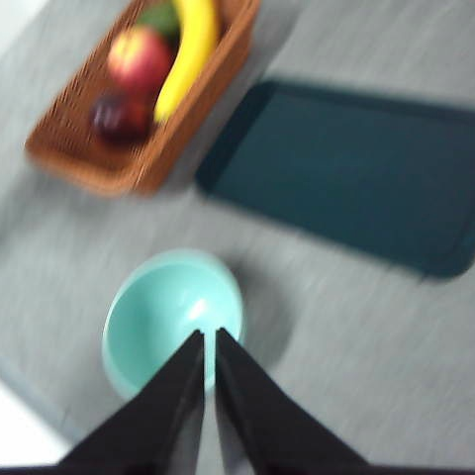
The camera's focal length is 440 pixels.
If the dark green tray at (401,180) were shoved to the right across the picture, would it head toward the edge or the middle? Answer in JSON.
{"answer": "the edge"}
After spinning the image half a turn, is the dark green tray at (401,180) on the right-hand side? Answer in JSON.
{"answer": "no"}
